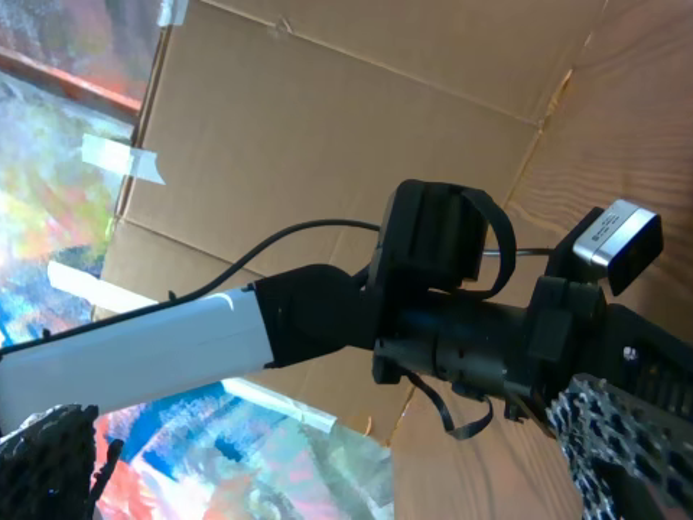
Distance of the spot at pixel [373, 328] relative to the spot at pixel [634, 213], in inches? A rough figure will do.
6 inches.
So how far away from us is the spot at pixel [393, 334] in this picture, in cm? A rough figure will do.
29 centimetres.
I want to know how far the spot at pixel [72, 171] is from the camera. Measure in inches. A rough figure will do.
33 inches.
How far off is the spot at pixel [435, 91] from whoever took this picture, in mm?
714 millimetres.
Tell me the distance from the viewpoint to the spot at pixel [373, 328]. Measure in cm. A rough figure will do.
28 centimetres.
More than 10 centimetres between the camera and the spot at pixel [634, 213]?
Yes.
